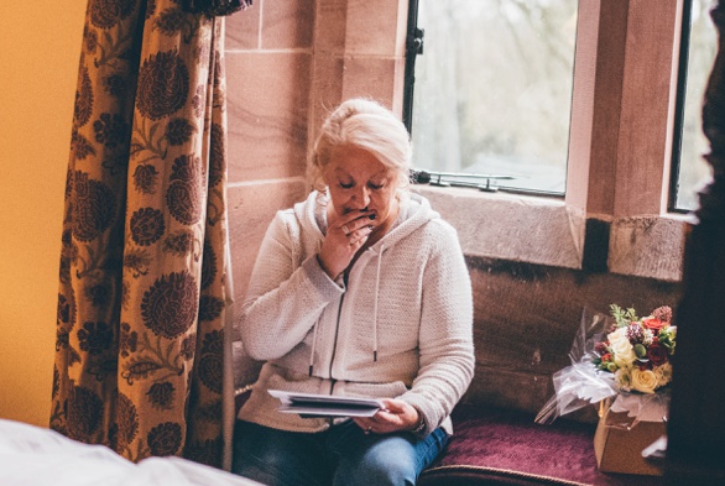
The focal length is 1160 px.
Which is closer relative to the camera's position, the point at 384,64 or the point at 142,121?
the point at 142,121

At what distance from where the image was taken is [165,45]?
8.21ft

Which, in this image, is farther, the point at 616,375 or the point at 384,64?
the point at 384,64

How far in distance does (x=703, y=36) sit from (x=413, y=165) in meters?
0.84

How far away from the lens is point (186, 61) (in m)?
2.52

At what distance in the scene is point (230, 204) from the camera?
2.91 m

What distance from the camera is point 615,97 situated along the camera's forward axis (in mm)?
2773

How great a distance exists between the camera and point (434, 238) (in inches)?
102

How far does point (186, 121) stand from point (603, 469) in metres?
1.18

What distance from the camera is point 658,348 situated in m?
2.40

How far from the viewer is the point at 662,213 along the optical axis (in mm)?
2836

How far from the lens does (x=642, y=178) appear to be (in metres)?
2.80

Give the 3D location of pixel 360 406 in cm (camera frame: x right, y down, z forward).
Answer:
(0, 34, 241)

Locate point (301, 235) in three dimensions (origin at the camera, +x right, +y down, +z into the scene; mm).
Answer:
(-140, -18, 2675)

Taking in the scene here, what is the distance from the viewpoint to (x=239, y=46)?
9.34 ft

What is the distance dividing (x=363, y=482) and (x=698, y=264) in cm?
109

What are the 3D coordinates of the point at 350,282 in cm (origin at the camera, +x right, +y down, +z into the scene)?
(-3, 9, 260)

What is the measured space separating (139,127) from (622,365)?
3.81 feet

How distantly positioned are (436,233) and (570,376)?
440 mm

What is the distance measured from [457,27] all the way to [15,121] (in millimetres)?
1171

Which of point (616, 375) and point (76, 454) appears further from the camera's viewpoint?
point (616, 375)

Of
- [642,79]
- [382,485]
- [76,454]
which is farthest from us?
[642,79]

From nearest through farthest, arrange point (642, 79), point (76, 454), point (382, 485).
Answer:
point (76, 454) < point (382, 485) < point (642, 79)
